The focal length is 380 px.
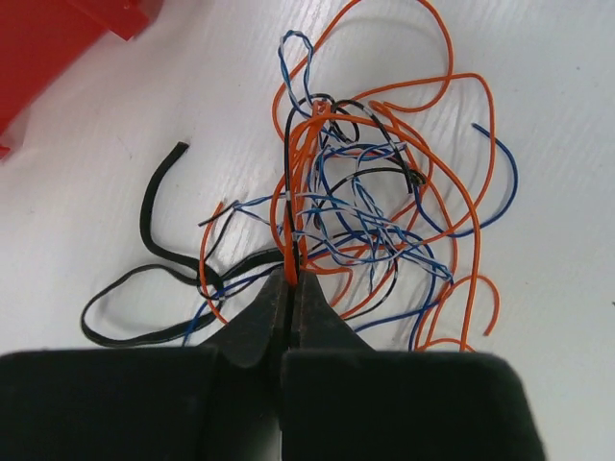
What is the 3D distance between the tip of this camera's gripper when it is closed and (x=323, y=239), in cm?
3.1

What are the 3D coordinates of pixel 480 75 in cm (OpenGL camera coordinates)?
(7.8, 7.3, -17.0)

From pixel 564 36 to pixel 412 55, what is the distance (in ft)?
0.227

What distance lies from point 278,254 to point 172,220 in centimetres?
5.4

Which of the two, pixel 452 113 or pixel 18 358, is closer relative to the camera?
pixel 18 358

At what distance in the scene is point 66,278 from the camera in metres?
0.188

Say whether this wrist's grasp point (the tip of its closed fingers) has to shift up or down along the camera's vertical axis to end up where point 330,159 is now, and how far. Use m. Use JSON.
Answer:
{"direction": "up", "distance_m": 0.052}

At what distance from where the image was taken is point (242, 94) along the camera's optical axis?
0.171 m

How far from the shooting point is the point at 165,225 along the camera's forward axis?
0.183m

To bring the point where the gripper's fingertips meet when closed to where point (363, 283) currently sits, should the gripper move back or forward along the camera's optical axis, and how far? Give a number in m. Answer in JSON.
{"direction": "forward", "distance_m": 0.042}

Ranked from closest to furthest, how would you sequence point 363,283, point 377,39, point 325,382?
point 325,382 < point 377,39 < point 363,283

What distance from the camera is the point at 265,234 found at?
18.5cm

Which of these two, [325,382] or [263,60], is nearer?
[325,382]

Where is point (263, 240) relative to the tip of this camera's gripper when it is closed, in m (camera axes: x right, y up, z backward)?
(-0.017, 0.014, -0.036)

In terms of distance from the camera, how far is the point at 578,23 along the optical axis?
0.167 metres

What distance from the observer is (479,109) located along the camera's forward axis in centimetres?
17.4

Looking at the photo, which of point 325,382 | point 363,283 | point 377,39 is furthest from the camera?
point 363,283

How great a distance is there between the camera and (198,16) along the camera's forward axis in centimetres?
16.3

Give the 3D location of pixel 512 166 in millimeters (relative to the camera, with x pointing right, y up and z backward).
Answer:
(98, 33, -180)

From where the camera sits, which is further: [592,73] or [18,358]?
[592,73]

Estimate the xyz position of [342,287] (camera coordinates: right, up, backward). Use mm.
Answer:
(16, -26, -192)

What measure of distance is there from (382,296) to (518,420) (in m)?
0.166

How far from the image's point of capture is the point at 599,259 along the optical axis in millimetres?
192

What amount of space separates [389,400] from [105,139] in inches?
7.29

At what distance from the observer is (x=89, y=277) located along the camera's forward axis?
18.8cm

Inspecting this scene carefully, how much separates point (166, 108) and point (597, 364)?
0.262 metres

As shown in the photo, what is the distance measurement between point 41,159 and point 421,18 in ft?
0.610
